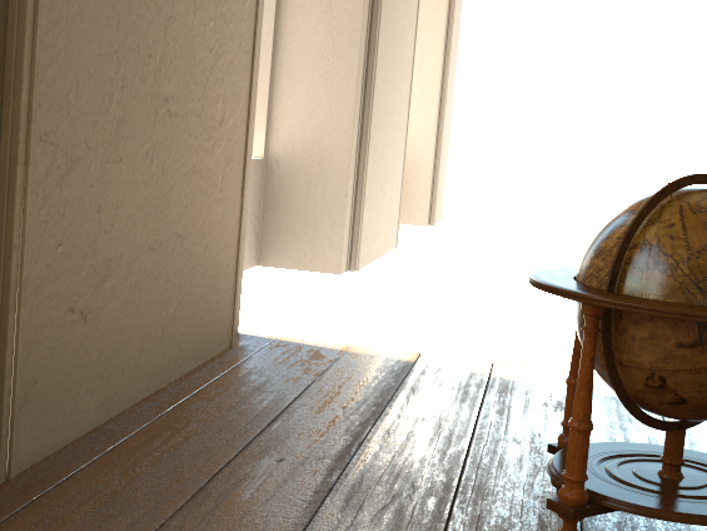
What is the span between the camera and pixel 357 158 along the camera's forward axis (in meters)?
11.8

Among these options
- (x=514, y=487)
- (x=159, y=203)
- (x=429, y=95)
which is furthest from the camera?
(x=429, y=95)

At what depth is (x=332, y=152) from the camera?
1158 centimetres

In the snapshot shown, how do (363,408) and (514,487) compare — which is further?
(363,408)

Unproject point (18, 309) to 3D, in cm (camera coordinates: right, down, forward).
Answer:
(-129, 17, 437)

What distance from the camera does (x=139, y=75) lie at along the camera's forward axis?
5.34 meters

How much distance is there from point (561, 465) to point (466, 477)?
654mm

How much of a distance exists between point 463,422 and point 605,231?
78.2 inches

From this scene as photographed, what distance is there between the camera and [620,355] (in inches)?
159

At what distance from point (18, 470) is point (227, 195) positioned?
2.80 m

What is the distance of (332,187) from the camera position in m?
11.6

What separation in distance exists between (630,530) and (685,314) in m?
1.14

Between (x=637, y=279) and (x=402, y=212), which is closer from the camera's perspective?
(x=637, y=279)

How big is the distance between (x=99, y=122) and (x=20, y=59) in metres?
0.76

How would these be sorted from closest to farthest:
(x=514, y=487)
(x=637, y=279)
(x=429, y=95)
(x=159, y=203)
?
(x=637, y=279) < (x=514, y=487) < (x=159, y=203) < (x=429, y=95)

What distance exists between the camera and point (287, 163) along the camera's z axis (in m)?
11.7

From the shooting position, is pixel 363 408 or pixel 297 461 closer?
pixel 297 461

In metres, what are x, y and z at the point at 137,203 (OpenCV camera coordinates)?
(-1.06, -0.30, 5.49)

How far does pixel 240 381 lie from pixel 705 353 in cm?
322

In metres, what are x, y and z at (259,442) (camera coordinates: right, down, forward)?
(-0.44, 0.83, 5.23)

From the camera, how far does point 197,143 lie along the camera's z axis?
6.29 m

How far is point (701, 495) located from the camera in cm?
413

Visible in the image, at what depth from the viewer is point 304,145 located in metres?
11.6
